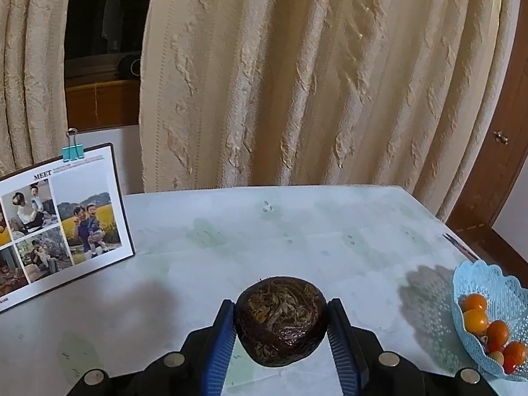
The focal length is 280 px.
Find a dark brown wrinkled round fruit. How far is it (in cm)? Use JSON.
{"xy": [281, 320], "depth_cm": 10.2}
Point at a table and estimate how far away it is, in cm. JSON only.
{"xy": [330, 227], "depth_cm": 44.9}
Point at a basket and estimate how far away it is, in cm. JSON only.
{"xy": [511, 294], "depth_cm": 33.5}
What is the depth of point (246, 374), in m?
0.23
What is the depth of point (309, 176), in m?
0.79
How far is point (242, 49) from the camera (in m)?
0.43
